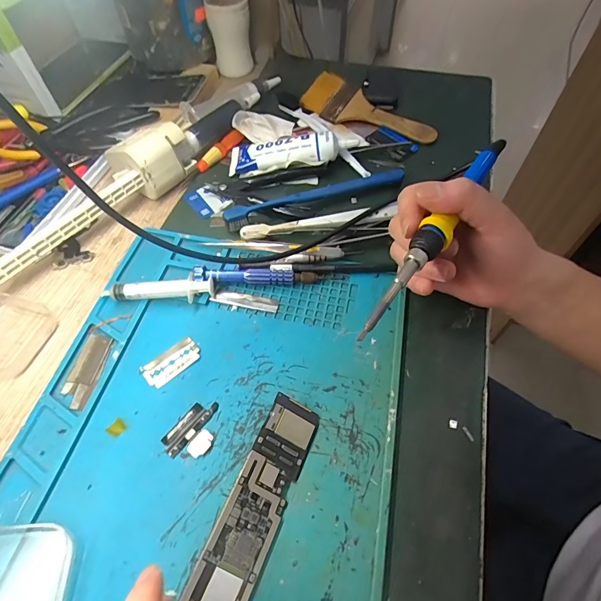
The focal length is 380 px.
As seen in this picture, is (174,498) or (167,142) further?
(167,142)

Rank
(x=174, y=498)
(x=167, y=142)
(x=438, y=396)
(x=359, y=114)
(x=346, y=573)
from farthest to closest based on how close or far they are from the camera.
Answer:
(x=359, y=114) → (x=167, y=142) → (x=438, y=396) → (x=174, y=498) → (x=346, y=573)

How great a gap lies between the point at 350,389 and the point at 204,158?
0.941ft

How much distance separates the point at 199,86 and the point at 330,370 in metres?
0.38

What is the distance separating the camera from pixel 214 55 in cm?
50.6

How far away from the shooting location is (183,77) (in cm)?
48.4

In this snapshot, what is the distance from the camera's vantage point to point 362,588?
8.23 inches

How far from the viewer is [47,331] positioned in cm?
30.8

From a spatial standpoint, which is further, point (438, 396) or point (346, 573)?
point (438, 396)

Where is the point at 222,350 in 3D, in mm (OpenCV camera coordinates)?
(-60, 38, 292)

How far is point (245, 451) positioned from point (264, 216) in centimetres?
21.5

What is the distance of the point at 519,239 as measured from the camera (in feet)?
0.84

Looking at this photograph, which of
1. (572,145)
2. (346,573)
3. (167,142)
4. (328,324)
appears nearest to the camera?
(346,573)

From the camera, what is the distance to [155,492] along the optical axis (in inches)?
9.39

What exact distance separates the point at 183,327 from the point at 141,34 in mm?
392

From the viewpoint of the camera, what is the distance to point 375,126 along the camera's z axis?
0.44m

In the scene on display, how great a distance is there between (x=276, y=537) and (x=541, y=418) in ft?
1.42

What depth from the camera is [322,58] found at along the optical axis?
0.54m

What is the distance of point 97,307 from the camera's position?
0.31m

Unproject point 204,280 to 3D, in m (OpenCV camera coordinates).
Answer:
(-0.078, -0.016, 0.311)

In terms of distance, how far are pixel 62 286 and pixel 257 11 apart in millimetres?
412

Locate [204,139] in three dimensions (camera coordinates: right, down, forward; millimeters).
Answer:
(-106, -178, 421)

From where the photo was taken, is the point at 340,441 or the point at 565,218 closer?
the point at 340,441
